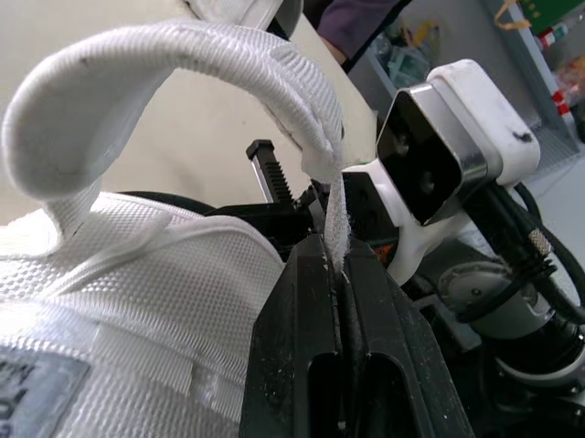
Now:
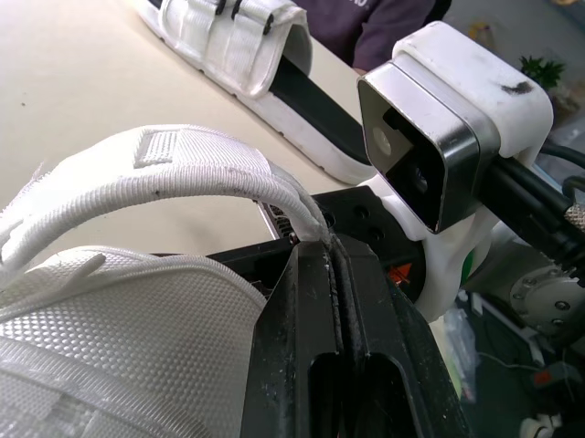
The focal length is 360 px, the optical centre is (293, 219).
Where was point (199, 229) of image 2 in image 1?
[185, 173]
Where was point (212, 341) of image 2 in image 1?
[258, 280]
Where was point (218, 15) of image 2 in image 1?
out of view
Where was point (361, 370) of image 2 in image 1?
on the gripper
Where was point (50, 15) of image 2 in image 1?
out of view
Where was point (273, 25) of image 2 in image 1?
out of view
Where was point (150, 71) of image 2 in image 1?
out of view
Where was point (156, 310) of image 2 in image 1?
[219, 249]
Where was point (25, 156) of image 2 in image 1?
[7, 57]
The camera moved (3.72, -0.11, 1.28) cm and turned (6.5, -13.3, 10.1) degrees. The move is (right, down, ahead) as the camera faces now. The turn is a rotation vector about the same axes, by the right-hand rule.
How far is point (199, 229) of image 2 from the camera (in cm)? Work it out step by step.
In image 1: (185, 173)
Lens distortion: small
Corrected for the turn = (185, 173) rotated by (-6.5, 13.3, -10.1) degrees = (269, 227)
Disparity in x = 269 − 199 = 70 px
Pixels from centre = 269 − 293 = -24 px
Depth = (focal length × move right − pixels from centre × move ahead) / disparity = (360 × 3.72 − (-24) × 1.28) / 70 = (1339.2 − (-30.72)) / 70 = 1369.92 / 70 = 19.6 cm
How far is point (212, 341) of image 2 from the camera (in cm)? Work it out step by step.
In image 1: (258, 280)
Lens distortion: small
Corrected for the turn = (258, 280) rotated by (-6.5, 13.3, -10.1) degrees = (357, 322)
Disparity in x = 357 − 212 = 145 px
Pixels from centre = 357 − 293 = 64 px
Depth = (focal length × move right − pixels from centre × move ahead) / disparity = (360 × 3.72 − 64 × 1.28) / 145 = (1339.2 − 81.92) / 145 = 1257.28 / 145 = 8.7 cm
